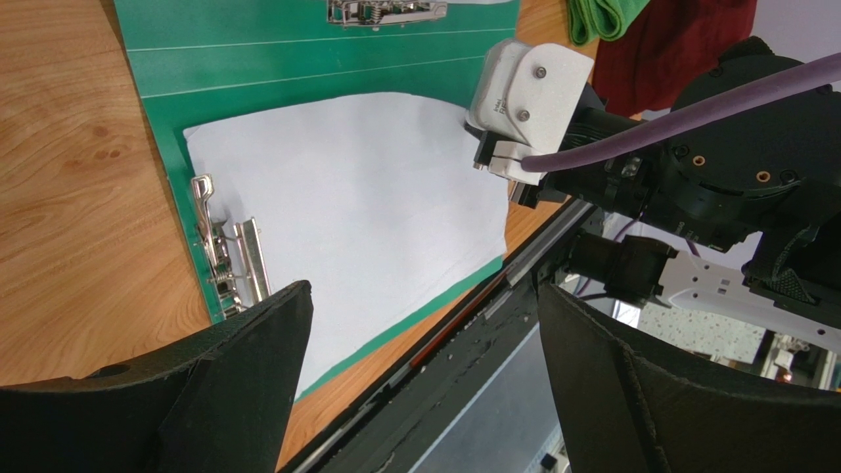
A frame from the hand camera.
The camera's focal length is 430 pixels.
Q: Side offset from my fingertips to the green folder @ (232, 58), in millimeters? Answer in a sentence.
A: Measured left/right from the fingertips, the green folder @ (232, 58) sits 105 millimeters to the left.
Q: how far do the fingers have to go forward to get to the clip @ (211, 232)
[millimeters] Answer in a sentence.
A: Ignoring sideways offset, the clip @ (211, 232) is ahead of the fingertips along the approach axis by 80 millimeters.
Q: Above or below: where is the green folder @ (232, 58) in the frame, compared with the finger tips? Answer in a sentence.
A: The green folder @ (232, 58) appears above the finger tips in the frame.
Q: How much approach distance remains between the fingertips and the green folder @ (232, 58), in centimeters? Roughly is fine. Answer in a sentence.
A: The along-axis distance from the fingertips to the green folder @ (232, 58) works out to 14 centimeters.
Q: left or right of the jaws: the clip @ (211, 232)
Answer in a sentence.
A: The clip @ (211, 232) lies to the gripper's left.
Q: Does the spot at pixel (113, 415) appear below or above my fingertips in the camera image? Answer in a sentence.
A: In the camera image, the spot at pixel (113, 415) is below the fingertips.
